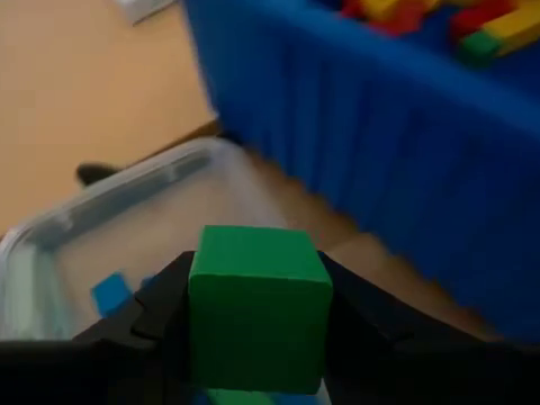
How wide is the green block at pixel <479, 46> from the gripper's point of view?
roughly 0.038 meters
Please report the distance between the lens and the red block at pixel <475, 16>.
roughly 0.412 meters
